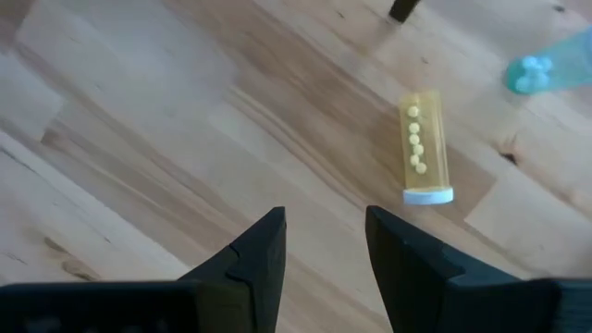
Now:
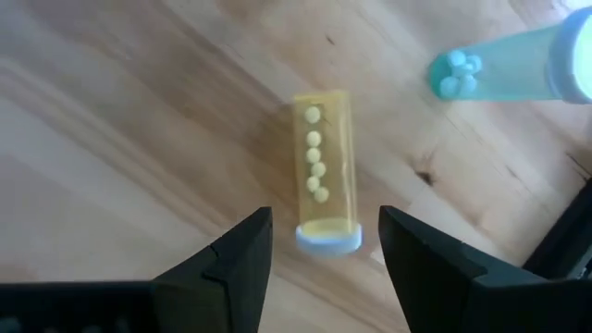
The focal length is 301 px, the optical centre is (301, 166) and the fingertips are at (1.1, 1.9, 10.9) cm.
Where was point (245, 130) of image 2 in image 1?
[367, 125]
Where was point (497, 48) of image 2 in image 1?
[564, 47]
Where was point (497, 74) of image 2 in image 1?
[567, 67]
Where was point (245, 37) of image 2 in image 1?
[366, 64]
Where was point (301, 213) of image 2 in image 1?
[406, 181]
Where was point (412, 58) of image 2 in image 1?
[489, 67]
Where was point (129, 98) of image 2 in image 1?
[298, 107]
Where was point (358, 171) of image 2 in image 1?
[449, 151]
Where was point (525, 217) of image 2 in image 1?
out of view
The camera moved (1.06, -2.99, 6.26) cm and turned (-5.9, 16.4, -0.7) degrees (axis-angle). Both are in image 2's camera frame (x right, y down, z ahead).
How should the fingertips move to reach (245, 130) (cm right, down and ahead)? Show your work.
Match in image 1: (367, 125)
Lens distortion: small
With the camera's turn undone = (367, 125) rotated by (5.9, -16.4, 0.7) degrees = (281, 94)
Shift in x = 281 - 245 = 36 px
Pixels from centre = 281 - 301 = -20 px
Depth = (focal length * move right - pixels from centre * move ahead) / shift = (301 * 1.06 - (-20) * 6.26) / 36 = (319.06 - (-125.2)) / 36 = 444.26 / 36 = 12.3 cm
Right of the camera = (x - centre x) * depth / focal length = (245 - 301) * 12.3 / 301 = -2.3 cm
Down from the camera = (y - centre y) * depth / focal length = (130 - 166) * 12.3 / 301 = -1.5 cm
From the fingertips = (right, down, depth) - fingertips = (-2.3, -1.5, 12.3) - (1.1, 1.9, 10.9) = (-3.4, -3.4, 1.4) cm
Would closing now pinch that exact spot? no
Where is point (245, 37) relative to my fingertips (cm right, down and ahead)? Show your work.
Match in image 1: (366, 64)
Lens distortion: small
With the camera's turn undone = (366, 64) rotated by (5.9, -16.4, 0.7) degrees = (281, 31)
Shift in x = 281 - 245 = 36 px
Pixels from centre = 281 - 301 = -20 px
Depth = (focal length * move right - pixels from centre * move ahead) / shift = (301 * 1.06 - (-20) * 6.26) / 36 = (319.06 - (-125.2)) / 36 = 444.26 / 36 = 12.3 cm
Right of the camera = (x - centre x) * depth / focal length = (245 - 301) * 12.3 / 301 = -2.3 cm
Down from the camera = (y - centre y) * depth / focal length = (37 - 166) * 12.3 / 301 = -5.3 cm
From the fingertips = (right, down, depth) - fingertips = (-2.3, -5.3, 12.3) - (1.1, 1.9, 10.9) = (-3.4, -7.2, 1.4) cm
Would closing now pinch that exact spot? no
